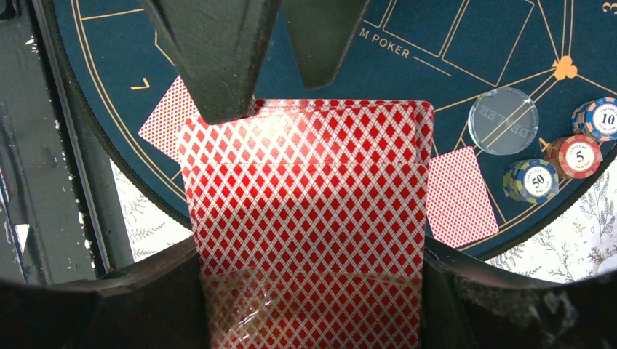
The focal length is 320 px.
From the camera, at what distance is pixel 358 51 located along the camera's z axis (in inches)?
11.59

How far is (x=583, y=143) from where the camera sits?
0.285 m

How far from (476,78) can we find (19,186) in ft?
1.448

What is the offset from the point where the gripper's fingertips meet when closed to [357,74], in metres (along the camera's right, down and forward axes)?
(0.044, -0.115, 0.145)

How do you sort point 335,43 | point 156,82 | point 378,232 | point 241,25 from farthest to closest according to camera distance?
1. point 156,82
2. point 335,43
3. point 378,232
4. point 241,25

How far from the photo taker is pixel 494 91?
29.2 cm

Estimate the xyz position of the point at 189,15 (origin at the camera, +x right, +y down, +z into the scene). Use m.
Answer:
(-0.026, -0.034, 0.066)

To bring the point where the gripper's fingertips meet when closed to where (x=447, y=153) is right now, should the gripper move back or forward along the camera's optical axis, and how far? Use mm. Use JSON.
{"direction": "forward", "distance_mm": 149}

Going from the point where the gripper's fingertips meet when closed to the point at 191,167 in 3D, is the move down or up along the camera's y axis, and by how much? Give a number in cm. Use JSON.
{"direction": "up", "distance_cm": 2.1}

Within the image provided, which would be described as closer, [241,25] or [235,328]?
[241,25]

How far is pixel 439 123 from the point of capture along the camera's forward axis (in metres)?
0.298

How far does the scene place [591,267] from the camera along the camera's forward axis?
1.013 ft

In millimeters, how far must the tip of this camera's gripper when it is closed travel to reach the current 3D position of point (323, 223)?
65

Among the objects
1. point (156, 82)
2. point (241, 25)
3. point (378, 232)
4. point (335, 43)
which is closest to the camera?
point (241, 25)

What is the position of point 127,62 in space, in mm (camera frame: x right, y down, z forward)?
(-169, -107, 287)

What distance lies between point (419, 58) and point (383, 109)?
9.84 inches

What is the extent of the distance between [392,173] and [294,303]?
0.150 ft

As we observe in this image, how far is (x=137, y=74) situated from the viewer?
28.7cm

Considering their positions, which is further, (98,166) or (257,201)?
(98,166)

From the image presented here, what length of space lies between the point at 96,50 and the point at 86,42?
0.037ft

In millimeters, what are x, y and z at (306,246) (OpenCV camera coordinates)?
(-1, 19, 86)

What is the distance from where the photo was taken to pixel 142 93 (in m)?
0.287

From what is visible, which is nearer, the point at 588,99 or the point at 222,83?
the point at 222,83

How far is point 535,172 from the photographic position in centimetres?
28.1

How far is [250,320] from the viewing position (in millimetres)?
91

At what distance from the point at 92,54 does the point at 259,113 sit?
0.961 feet

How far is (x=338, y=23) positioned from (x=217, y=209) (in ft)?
0.266
